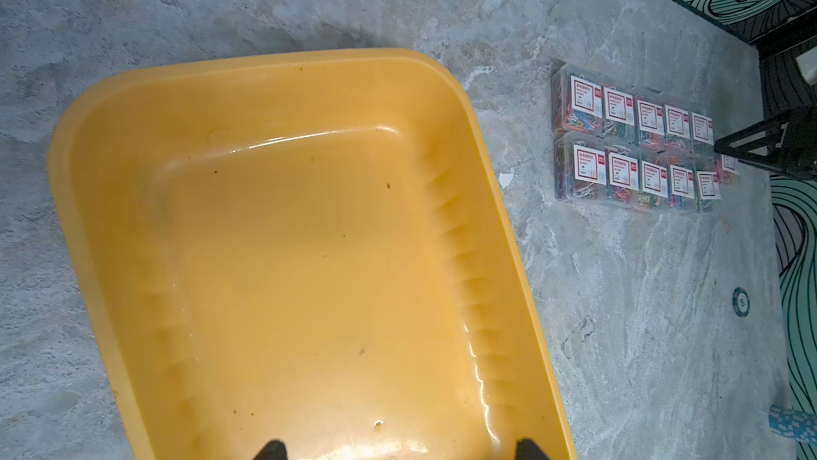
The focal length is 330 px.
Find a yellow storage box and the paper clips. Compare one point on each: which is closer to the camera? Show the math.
Yellow storage box: pixel (300, 268), depth ~ 26.1 cm
Paper clips: pixel (635, 139), depth ~ 40.7 cm
Depths: 26.1 < 40.7
Answer: yellow storage box
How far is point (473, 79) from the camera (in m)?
0.342
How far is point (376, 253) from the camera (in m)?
0.286
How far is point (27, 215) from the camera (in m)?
0.201
